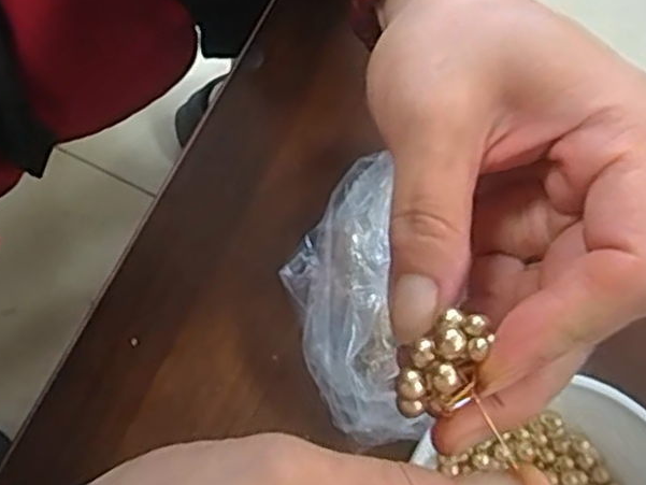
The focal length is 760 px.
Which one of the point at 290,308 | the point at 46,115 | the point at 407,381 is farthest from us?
the point at 46,115

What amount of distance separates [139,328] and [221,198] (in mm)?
68

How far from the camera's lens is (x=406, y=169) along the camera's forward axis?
0.654 ft

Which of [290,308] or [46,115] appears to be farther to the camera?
[46,115]

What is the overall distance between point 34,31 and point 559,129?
1.070 ft

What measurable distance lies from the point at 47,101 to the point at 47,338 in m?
0.38

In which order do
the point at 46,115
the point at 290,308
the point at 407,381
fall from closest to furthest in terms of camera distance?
the point at 407,381
the point at 290,308
the point at 46,115

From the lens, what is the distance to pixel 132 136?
0.81m

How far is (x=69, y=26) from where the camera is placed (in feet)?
1.37

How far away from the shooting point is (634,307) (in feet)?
0.57

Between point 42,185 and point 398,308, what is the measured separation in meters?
0.69

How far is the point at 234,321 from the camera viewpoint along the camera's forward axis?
335 millimetres

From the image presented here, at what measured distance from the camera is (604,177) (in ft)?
0.61

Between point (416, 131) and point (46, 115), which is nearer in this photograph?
point (416, 131)

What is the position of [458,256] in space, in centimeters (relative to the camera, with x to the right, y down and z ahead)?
(3.3, 0.3, 19.5)

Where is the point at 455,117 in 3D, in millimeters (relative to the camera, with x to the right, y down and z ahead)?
(33, -33, 196)

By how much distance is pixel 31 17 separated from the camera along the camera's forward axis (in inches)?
16.03

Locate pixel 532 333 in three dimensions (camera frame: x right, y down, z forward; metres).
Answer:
(0.047, 0.020, 0.179)

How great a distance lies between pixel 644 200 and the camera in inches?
7.01

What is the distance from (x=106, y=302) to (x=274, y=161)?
101mm

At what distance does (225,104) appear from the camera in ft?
1.18

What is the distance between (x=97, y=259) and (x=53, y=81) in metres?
0.38
